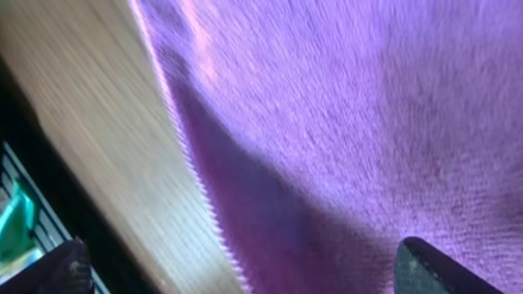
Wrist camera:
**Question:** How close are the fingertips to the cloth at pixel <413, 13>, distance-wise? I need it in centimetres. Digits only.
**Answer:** 7.3

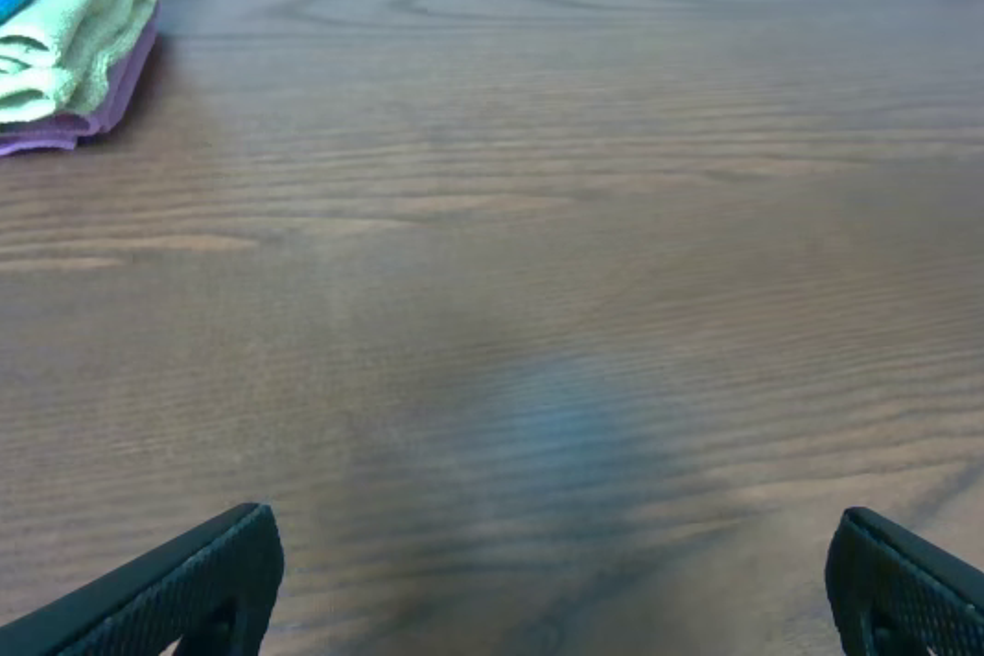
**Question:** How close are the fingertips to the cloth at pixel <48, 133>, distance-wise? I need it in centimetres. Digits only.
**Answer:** 36.5

